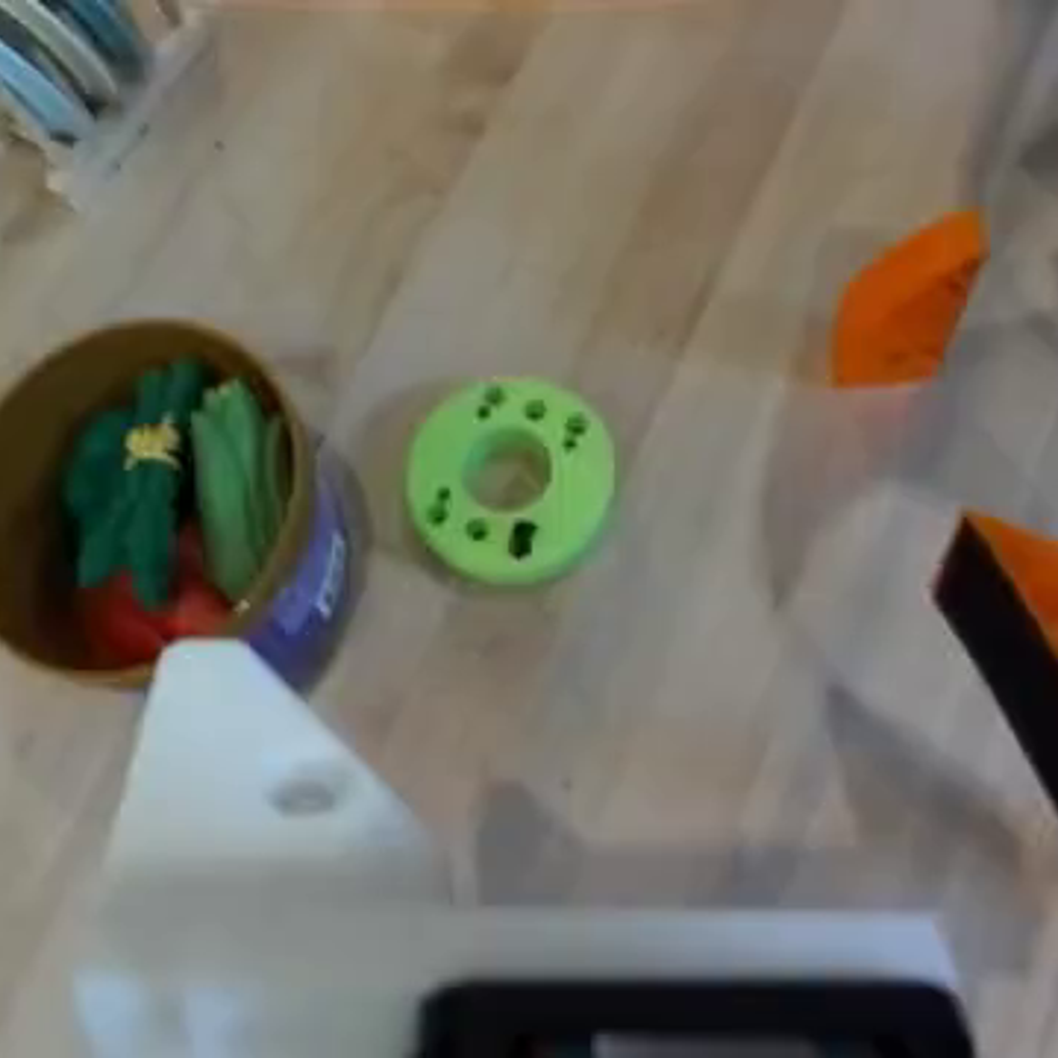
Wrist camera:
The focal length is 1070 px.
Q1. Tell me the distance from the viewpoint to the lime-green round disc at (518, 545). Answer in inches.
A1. About 17.4 inches

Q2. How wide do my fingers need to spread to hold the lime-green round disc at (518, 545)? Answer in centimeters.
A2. About 8.8 centimeters

